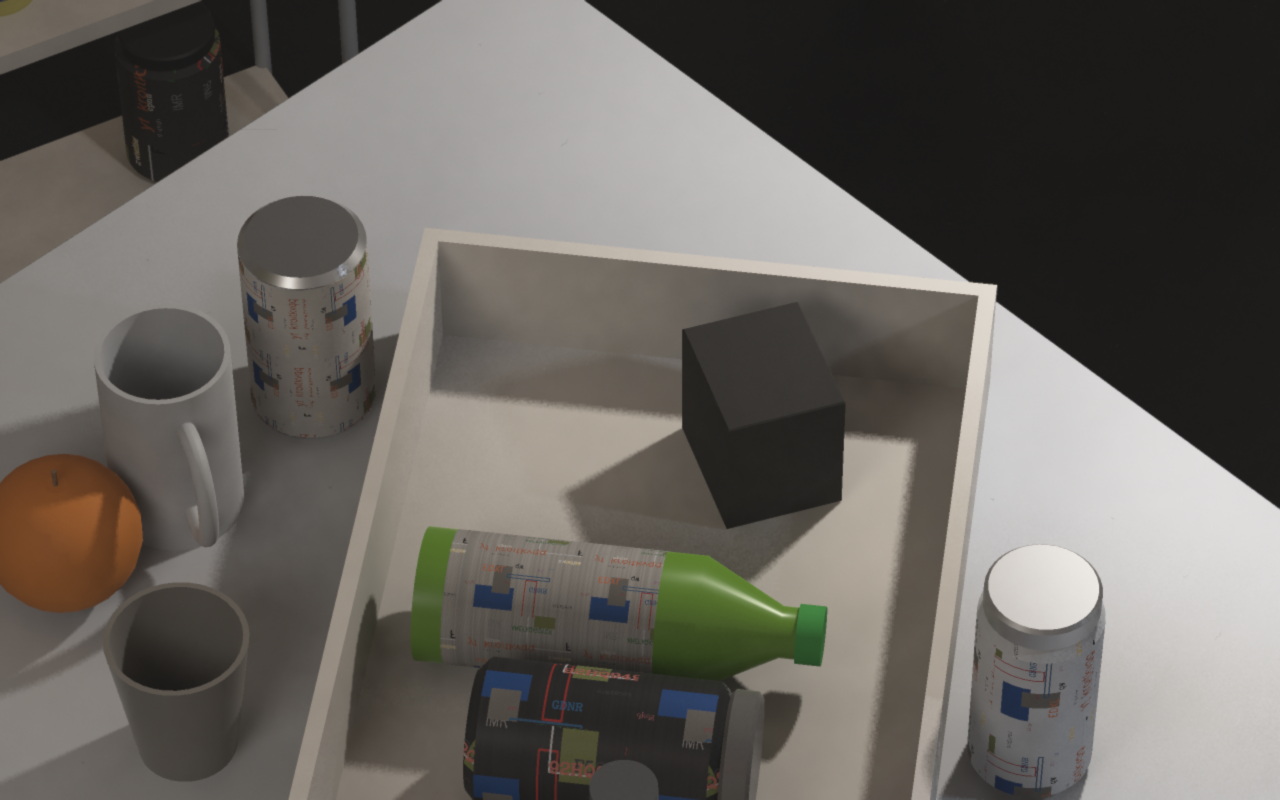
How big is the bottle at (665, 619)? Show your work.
True size ~ 20.4 cm
Endpoints: (413, 592), (824, 636)
Size in pixels = sqrt((824 - 413)**2 + (636 - 592)**2) = 413 px
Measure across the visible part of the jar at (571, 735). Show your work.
True size ~ 14.2 cm
Endpoints: (466, 726), (760, 753)
Size in pixels = sqrt((760 - 466)**2 + (753 - 726)**2) = 295 px
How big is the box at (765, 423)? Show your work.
True size ~ 10.5 cm
Endpoints: (739, 316), (788, 513)
Size in pixels = sqrt((788 - 739)**2 + (513 - 316)**2) = 203 px
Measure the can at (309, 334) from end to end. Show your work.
True size ~ 13.2 cm
Endpoints: (298, 196), (318, 437)
Size in pixels = sqrt((318 - 298)**2 + (437 - 196)**2) = 242 px
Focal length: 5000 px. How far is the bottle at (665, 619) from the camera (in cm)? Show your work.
Depth = focal length * true size / size in pixels = 5000 * 20.4 / 413 = 247.0 cm
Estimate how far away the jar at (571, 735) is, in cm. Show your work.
Depth = focal length * true size / size in pixels = 5000 * 14.2 / 295 = 240.7 cm
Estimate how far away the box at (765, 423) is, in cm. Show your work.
Depth = focal length * true size / size in pixels = 5000 * 10.5 / 203 = 258.6 cm
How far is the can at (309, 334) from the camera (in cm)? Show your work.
Depth = focal length * true size / size in pixels = 5000 * 13.2 / 242 = 272.7 cm
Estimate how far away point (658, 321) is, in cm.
262.7
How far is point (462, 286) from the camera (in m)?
2.63
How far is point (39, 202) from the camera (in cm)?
399.0
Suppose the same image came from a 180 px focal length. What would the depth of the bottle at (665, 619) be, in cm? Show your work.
Depth = focal length * true size / size in pixels = 180 * 20.4 / 413 = 8.9 cm
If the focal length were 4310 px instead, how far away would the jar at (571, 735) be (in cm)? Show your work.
Depth = focal length * true size / size in pixels = 4310 * 14.2 / 295 = 207.5 cm
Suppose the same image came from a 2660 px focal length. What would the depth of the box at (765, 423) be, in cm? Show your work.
Depth = focal length * true size / size in pixels = 2660 * 10.5 / 203 = 137.6 cm
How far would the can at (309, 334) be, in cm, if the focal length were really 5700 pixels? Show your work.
Depth = focal length * true size / size in pixels = 5700 * 13.2 / 242 = 310.9 cm
